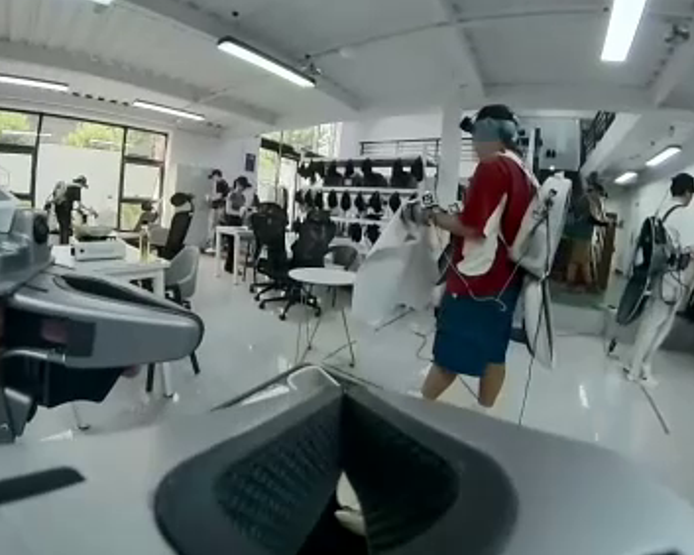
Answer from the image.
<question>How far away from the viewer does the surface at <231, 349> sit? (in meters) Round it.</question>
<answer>The depth is 2.20 meters.</answer>
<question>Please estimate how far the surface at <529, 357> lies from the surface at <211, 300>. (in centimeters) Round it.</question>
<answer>Best guess: 327 centimeters.</answer>
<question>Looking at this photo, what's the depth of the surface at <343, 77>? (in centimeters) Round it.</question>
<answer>329 centimeters, roughly.</answer>
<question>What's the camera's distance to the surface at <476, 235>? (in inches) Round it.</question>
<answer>That's 43 inches.</answer>
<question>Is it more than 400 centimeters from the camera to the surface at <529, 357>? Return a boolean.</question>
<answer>false</answer>
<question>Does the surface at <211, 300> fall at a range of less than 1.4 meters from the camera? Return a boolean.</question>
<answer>false</answer>
